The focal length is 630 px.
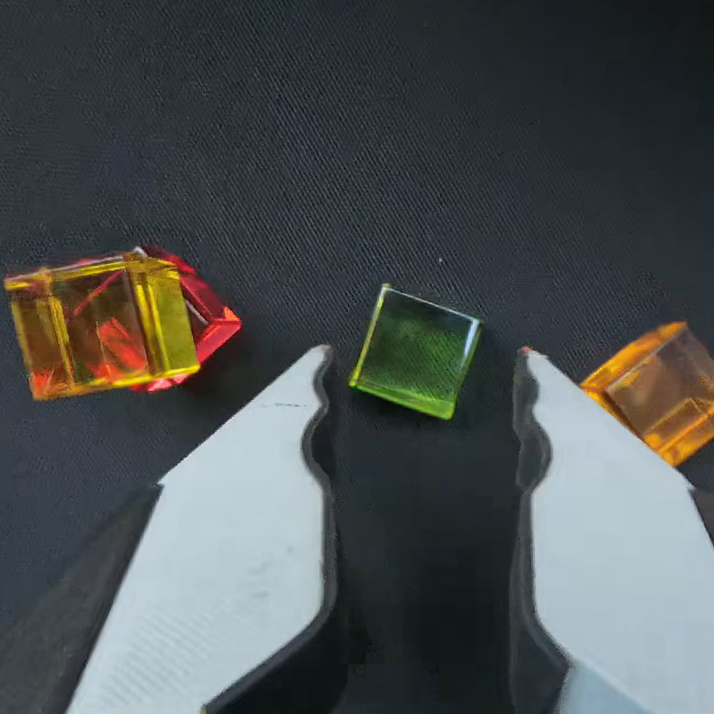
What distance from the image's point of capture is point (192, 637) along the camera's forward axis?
2.78 inches

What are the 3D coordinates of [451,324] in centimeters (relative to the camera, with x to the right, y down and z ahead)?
(2.4, -0.7, 15.8)

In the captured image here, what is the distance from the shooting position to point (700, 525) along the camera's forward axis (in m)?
0.080

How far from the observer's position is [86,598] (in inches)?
3.04

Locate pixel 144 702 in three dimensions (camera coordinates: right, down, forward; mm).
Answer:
(-21, 35, 64)

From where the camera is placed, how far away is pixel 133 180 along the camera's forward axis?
172 mm

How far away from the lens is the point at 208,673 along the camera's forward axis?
0.218ft

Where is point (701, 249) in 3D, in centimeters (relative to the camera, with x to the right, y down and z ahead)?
(9.3, -2.9, 16.4)

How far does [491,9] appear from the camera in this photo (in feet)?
0.550

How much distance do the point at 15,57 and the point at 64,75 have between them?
1.2 cm

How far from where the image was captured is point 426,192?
167 millimetres

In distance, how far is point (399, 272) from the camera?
0.167 metres

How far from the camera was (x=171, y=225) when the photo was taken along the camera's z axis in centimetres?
17.2
